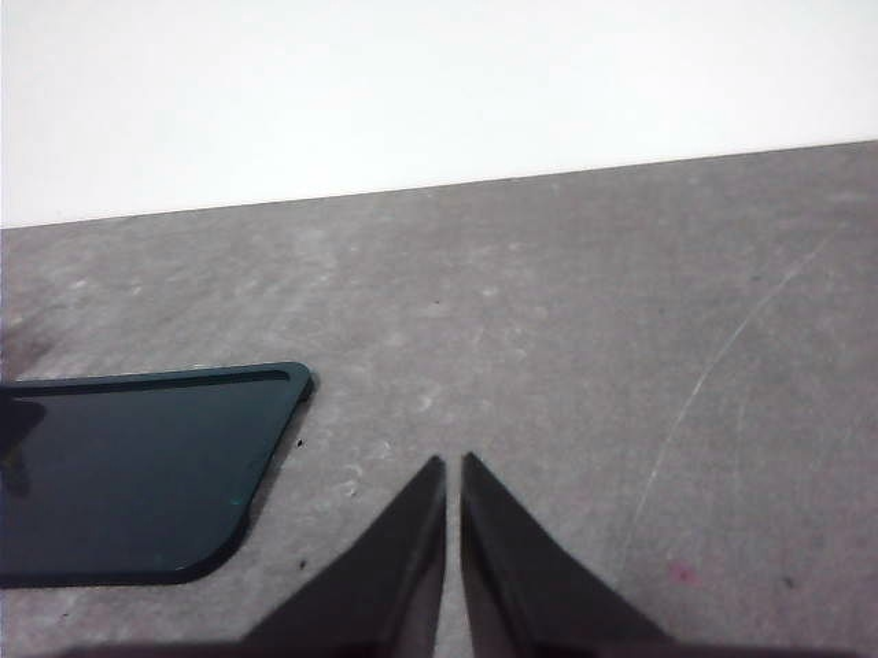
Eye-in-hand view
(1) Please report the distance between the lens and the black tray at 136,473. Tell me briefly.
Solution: The black tray at 136,473 sits 0.335 m from the camera.
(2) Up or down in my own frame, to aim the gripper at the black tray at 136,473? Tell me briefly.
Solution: It's down.
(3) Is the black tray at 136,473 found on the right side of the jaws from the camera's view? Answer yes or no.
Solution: no
